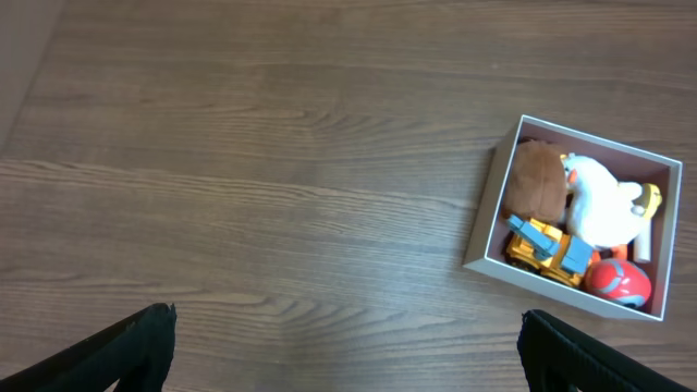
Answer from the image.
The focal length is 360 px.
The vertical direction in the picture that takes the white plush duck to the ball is down.
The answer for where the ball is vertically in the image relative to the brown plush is down.
